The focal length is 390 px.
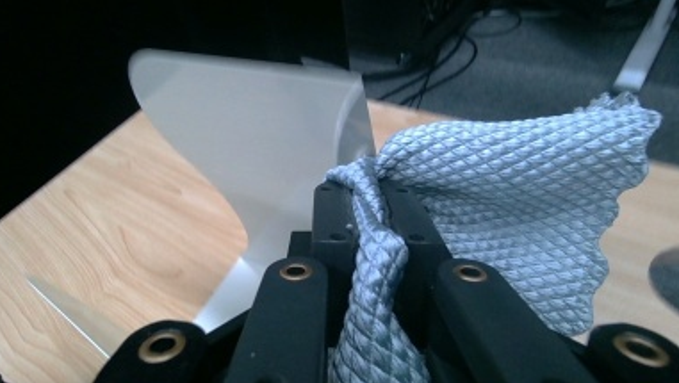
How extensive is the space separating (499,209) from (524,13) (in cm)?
179.5

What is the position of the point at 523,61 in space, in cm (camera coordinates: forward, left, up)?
(139.3, -65.0, 46.1)

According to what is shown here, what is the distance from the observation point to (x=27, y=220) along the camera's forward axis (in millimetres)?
386

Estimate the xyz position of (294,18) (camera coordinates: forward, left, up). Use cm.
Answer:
(119.8, 13.7, 53.2)

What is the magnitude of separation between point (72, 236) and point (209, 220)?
14.3 cm

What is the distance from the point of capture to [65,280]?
1.049 feet

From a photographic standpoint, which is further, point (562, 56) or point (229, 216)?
point (562, 56)

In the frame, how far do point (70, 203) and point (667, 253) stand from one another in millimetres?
495

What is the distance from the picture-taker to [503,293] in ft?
0.215

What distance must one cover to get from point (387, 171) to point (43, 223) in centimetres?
40.9

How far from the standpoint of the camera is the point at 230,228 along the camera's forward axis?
317 millimetres

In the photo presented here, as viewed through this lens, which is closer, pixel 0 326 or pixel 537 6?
pixel 0 326

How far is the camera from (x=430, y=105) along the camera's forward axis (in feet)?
4.395

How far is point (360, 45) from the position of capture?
4.927 ft

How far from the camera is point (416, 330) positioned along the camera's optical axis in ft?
0.257

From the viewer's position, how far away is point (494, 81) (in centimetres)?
135.3

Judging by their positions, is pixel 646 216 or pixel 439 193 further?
pixel 646 216

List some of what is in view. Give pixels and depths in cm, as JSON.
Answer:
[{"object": "light blue woven cloth", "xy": [524, 220], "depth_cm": 11.6}]
